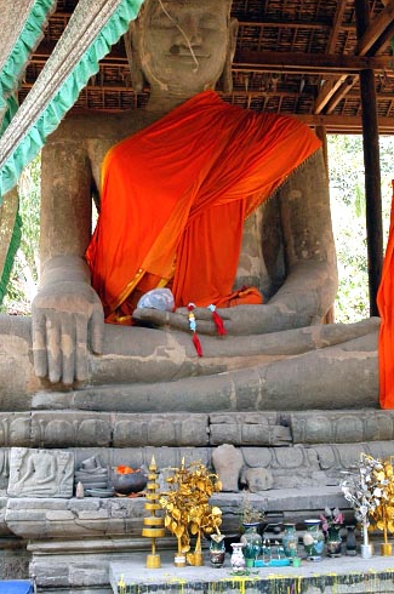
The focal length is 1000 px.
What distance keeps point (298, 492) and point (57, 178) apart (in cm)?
289

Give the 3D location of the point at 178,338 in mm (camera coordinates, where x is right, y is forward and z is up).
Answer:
(-102, 5599, -235)

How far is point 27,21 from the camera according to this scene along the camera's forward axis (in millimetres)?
4285

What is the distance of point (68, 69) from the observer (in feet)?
13.8

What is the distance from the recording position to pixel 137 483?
177 inches

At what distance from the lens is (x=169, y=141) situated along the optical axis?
21.3 ft

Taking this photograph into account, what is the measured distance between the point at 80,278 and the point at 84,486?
1.68 metres

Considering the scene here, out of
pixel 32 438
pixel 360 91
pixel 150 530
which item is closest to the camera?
pixel 150 530

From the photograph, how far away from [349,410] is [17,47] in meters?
2.63

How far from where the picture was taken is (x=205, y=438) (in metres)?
5.10

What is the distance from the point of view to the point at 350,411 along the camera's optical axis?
539cm

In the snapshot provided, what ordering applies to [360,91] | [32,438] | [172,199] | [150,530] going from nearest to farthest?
[150,530]
[32,438]
[172,199]
[360,91]

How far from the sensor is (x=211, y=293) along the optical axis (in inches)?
250

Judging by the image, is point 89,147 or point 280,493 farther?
point 89,147

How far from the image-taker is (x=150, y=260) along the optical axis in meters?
6.26

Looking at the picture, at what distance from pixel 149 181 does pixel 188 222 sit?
36 cm

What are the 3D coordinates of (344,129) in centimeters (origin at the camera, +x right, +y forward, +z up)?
(135, 910, 153)

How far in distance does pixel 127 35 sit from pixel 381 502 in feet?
12.7

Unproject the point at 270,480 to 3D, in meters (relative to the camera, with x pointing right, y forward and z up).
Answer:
(0.35, 4.74, -0.87)

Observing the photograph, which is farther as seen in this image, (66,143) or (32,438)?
(66,143)

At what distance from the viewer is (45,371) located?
17.3 ft

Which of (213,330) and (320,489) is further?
(213,330)

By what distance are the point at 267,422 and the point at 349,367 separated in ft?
2.17
